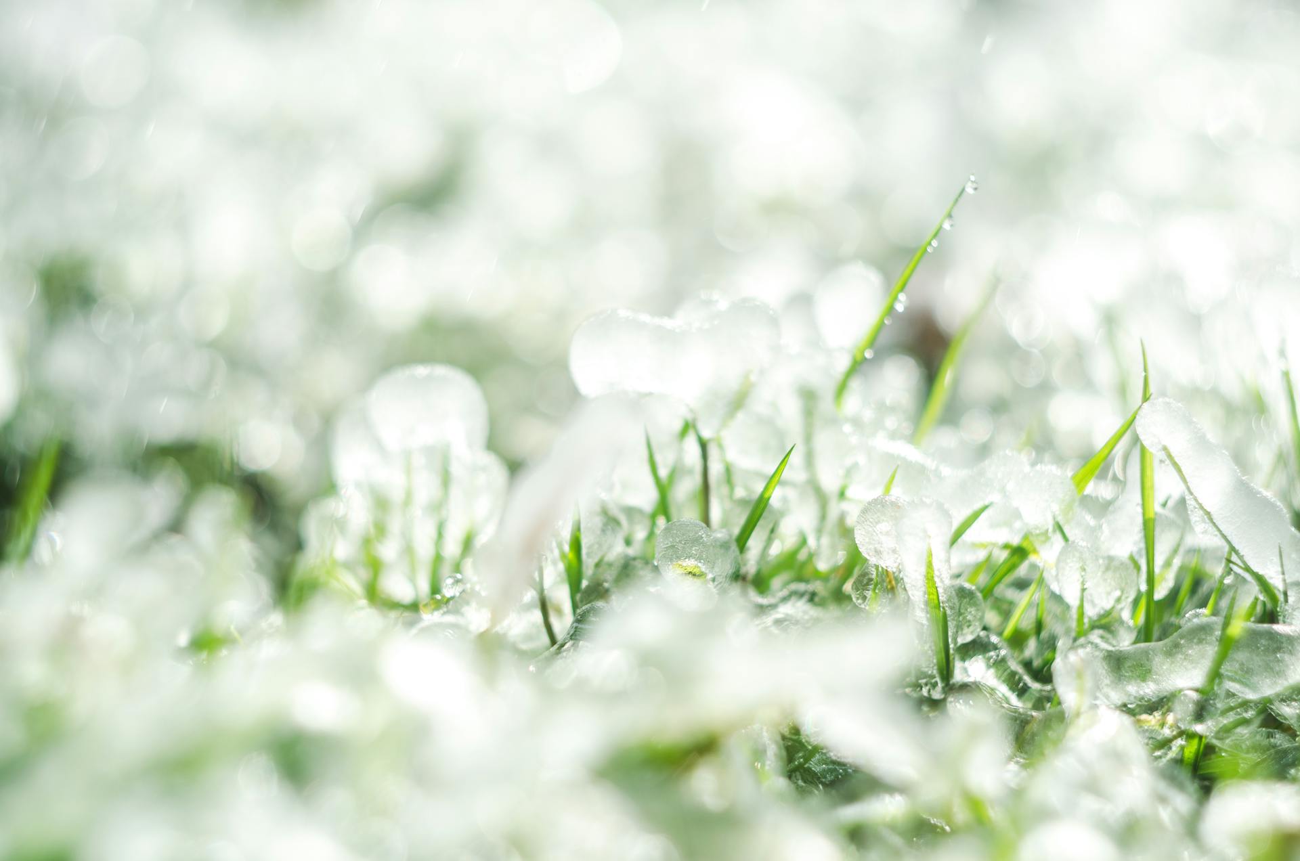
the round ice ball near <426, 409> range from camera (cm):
15.0
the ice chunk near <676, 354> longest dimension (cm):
2.1
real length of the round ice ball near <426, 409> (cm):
1.3
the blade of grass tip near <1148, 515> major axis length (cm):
2.8
